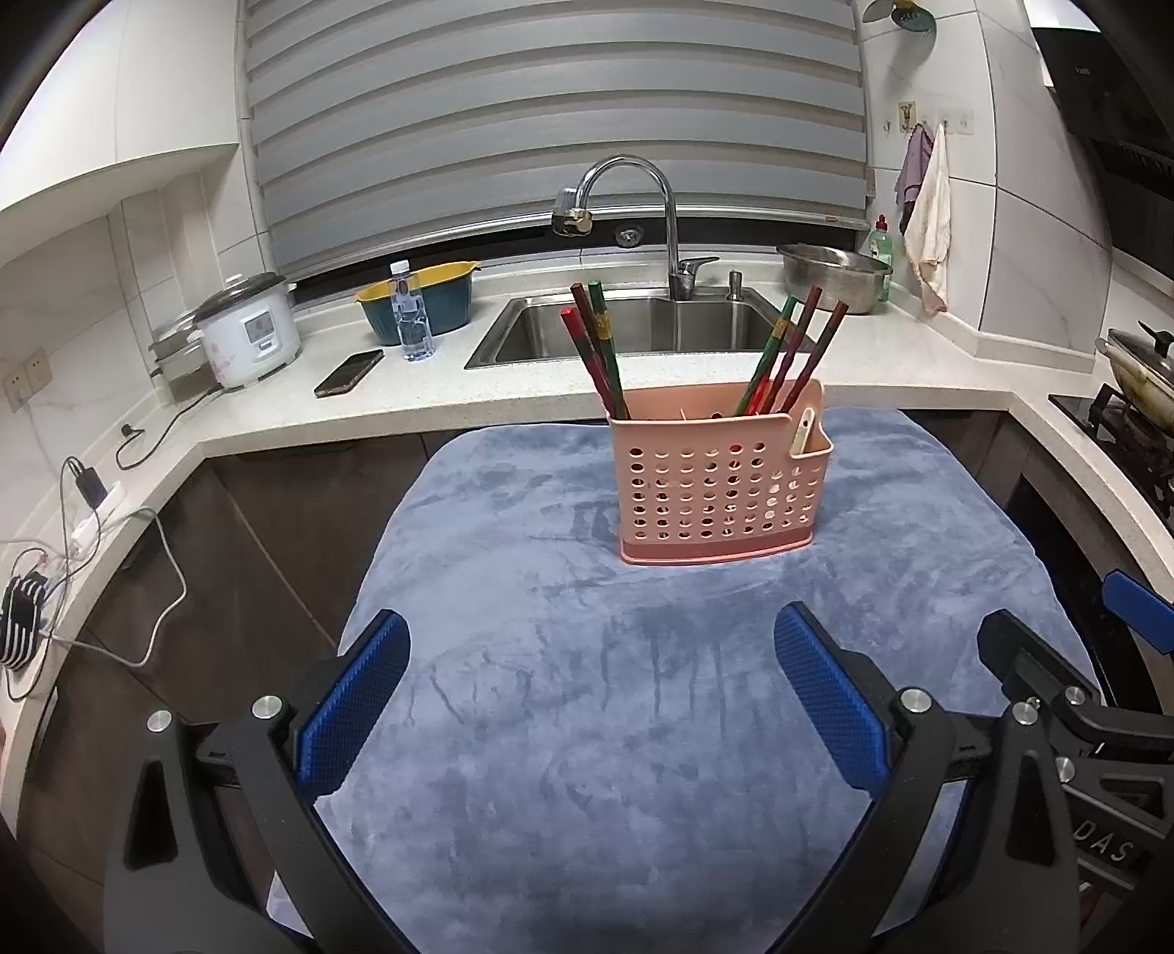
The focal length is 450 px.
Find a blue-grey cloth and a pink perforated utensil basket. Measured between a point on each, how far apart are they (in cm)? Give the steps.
Blue-grey cloth: at (593, 763), depth ~ 25.4 cm
Pink perforated utensil basket: at (706, 488), depth ~ 34.7 cm
Offset in the image plane ~ 20.1 cm
Depth offset = 34.7 - 25.4 = 9.3 cm
Straight-line distance = sqrt(offset in the image plane**2 + depth offset**2) = sqrt(20.1**2 + 9.3**2) = 22.1 cm
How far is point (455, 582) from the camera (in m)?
0.402
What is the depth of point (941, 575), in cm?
32.0
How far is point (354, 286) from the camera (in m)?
1.092
